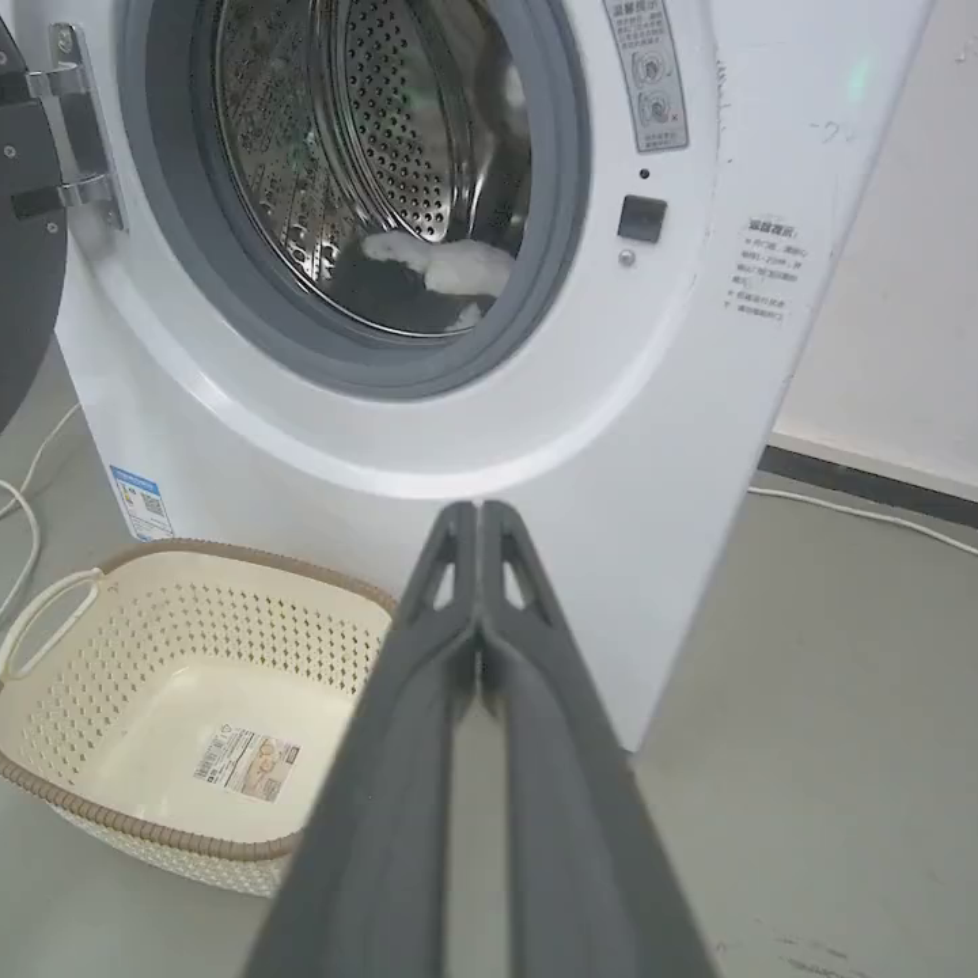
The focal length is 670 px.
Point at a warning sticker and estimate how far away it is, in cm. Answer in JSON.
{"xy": [245, 762], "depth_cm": 59.8}
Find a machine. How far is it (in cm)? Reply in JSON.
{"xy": [414, 239], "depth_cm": 63.2}
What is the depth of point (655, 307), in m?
0.375
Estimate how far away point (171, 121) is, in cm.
47.1
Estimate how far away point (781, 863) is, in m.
0.554
